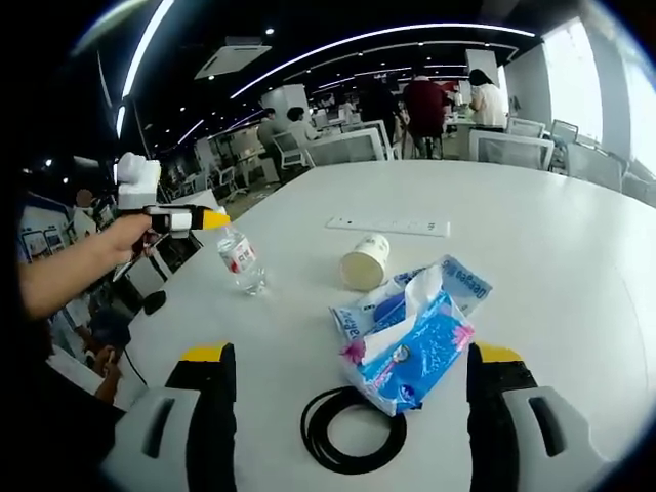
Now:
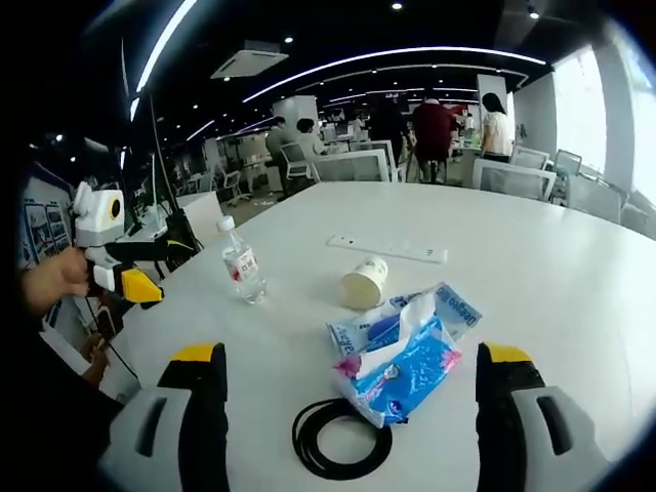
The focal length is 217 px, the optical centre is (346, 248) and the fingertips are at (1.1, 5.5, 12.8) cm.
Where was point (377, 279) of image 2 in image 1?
[378, 257]
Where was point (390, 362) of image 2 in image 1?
[398, 343]
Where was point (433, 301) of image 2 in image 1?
[439, 274]
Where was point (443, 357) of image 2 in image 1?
[454, 334]
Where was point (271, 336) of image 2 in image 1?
[274, 327]
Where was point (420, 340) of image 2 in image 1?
[429, 318]
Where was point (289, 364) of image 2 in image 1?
[294, 354]
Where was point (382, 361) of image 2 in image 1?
[390, 343]
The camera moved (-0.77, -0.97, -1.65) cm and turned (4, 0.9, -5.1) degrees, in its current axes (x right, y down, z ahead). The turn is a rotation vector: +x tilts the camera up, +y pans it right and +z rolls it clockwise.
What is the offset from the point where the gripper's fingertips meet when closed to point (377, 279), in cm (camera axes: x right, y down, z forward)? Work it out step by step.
In image 1: (378, 257)
Lens distortion: small
Without the rotation = (378, 257) rotated by (-4, -0.9, 5.1) degrees = (373, 275)
Shift in x = 373 − 377 = -4 px, too small to triangulate
Estimated depth ≈ 34.4 cm
Right of the camera = (x − centre x) × depth / focal length = (377 − 346) × 34.4 / 217 = 4.9 cm
Down from the camera = (y − centre y) × depth / focal length = (279 − 248) × 34.4 / 217 = 4.9 cm
Offset = (right, down, depth) − fingertips = (4.9, 4.9, 34.4) − (1.1, 5.5, 12.8) = (3.8, -0.6, 21.6) cm
Between the fingers? no
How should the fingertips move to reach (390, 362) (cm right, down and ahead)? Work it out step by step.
In image 1: (398, 343)
Lens distortion: too large to triangulate
Estimated depth ≈ 20.1 cm
Right of the camera ≈ 4.5 cm
Down from the camera ≈ 11.9 cm
Offset = (right, down, depth) − fingertips = (4.5, 11.9, 20.1) − (1.1, 5.5, 12.8) = (3.4, 6.4, 7.3) cm
Between the fingers? no
